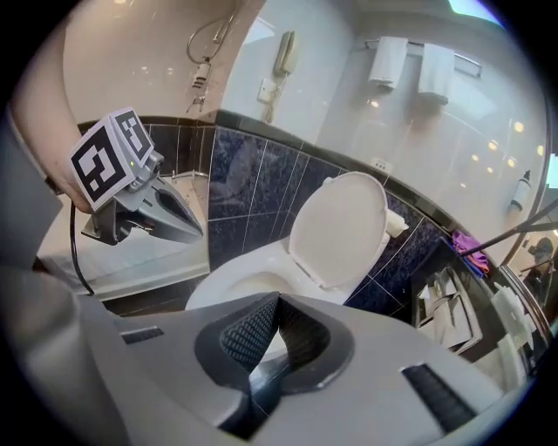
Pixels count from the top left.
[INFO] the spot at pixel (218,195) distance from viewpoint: 55.3 cm
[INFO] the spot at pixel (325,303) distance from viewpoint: 8.5 cm
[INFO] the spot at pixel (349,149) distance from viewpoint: 57.6 cm
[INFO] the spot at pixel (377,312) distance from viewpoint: 57.0 cm
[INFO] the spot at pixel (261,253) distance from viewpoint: 57.0 cm
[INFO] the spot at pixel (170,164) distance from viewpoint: 85.2 cm
